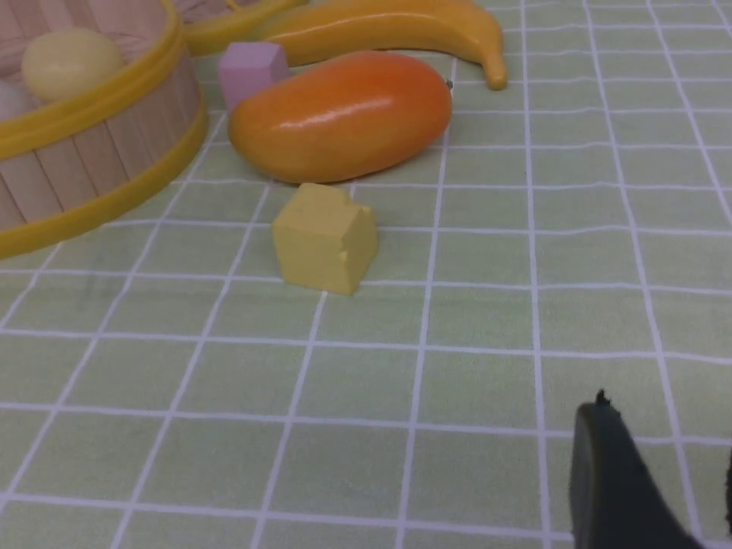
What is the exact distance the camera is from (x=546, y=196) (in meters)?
0.361

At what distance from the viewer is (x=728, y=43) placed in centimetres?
46.4

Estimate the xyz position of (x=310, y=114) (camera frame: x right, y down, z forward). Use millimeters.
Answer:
(-28, -82, 357)

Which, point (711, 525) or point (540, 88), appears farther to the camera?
point (540, 88)

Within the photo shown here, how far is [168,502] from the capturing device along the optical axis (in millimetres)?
252

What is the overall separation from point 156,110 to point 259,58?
0.081 metres

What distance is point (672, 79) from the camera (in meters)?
0.437

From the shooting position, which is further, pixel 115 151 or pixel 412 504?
pixel 115 151

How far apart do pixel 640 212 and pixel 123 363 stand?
255 mm

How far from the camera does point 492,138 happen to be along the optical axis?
408mm

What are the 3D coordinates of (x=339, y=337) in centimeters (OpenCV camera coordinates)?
(-1.1, 2.8, 30.2)

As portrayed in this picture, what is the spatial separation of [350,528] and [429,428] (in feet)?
0.160

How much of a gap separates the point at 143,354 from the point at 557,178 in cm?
22.8

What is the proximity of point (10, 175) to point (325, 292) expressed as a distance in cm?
16.2

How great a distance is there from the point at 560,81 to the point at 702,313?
21.3cm

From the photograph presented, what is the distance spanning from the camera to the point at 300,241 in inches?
12.15

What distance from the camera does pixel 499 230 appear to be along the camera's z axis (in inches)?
13.57

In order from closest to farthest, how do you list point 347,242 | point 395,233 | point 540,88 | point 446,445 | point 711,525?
1. point 711,525
2. point 446,445
3. point 347,242
4. point 395,233
5. point 540,88

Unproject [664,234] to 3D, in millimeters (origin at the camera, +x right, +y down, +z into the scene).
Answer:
(145, -19, 330)

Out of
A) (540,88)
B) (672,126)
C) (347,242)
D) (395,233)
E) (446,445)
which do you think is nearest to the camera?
(446,445)

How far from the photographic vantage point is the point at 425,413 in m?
0.269

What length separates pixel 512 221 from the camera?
349 mm

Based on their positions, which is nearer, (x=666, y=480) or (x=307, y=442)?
(x=666, y=480)
